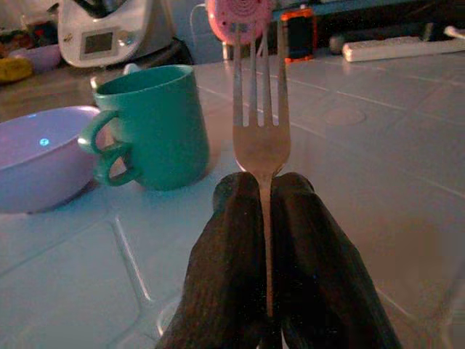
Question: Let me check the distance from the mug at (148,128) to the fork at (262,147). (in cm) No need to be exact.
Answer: 12 cm.

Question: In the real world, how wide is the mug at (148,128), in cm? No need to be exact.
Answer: 9 cm.

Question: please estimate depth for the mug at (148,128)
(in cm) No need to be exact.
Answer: 21 cm.

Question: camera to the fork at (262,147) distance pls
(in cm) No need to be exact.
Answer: 11 cm.

